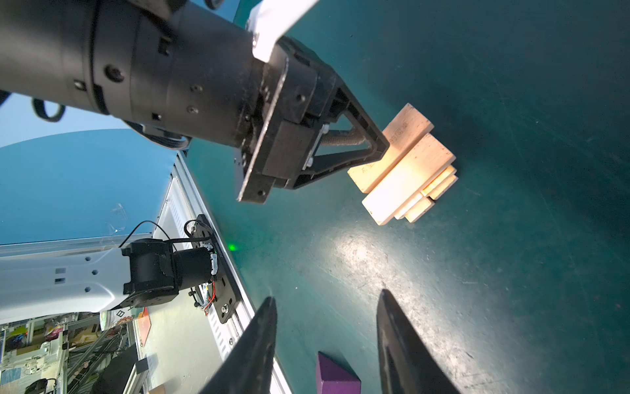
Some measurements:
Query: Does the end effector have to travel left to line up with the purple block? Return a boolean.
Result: false
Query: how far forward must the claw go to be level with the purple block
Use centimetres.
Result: roughly 5.4 centimeters
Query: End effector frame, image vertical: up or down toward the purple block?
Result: down
